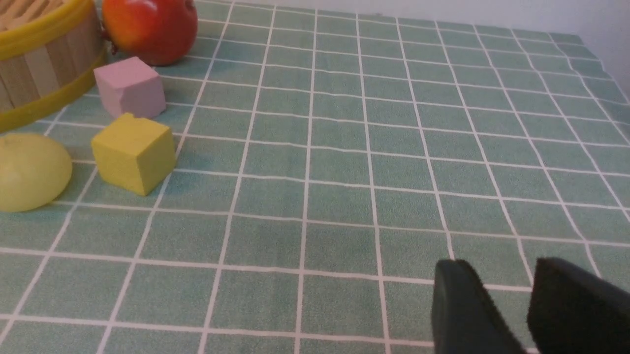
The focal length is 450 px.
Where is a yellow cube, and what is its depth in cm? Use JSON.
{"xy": [134, 144], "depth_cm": 28.0}
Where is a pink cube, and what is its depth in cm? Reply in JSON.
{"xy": [128, 80], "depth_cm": 33.1}
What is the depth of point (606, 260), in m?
0.296
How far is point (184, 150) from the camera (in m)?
0.333
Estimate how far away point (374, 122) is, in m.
0.384
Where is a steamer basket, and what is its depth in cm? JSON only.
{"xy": [53, 50], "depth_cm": 32.9}
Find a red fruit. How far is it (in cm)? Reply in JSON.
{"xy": [149, 26], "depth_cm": 36.7}
